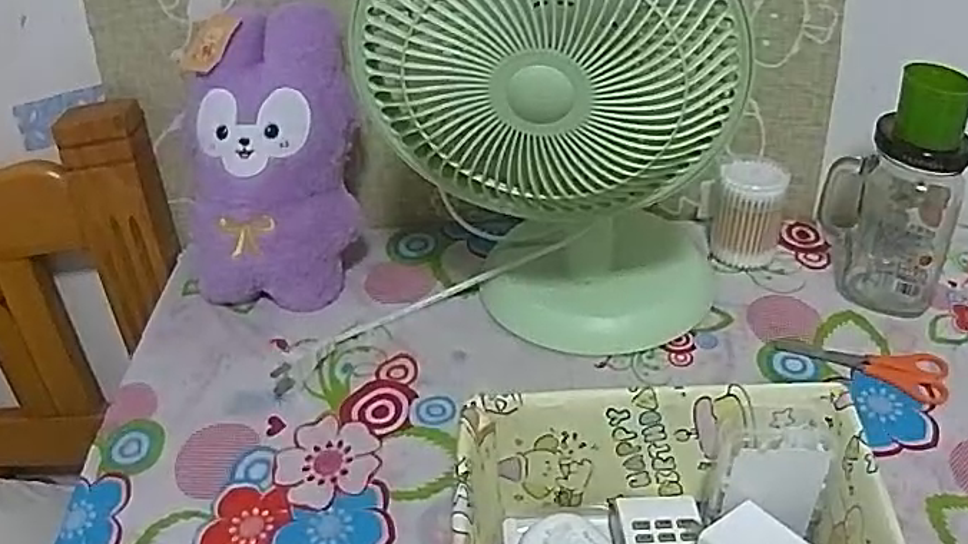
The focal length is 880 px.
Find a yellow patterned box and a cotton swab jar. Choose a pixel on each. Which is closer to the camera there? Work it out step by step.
Yellow patterned box: at (536, 454), depth ≈ 45.1 cm
Cotton swab jar: at (751, 189), depth ≈ 64.4 cm
Depths: 45.1 < 64.4
Closer: yellow patterned box
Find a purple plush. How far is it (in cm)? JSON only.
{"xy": [274, 112], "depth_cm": 56.9}
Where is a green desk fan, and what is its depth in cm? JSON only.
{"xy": [552, 40], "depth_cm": 40.9}
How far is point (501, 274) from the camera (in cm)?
64.7
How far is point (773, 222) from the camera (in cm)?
66.1
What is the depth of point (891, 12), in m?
0.625
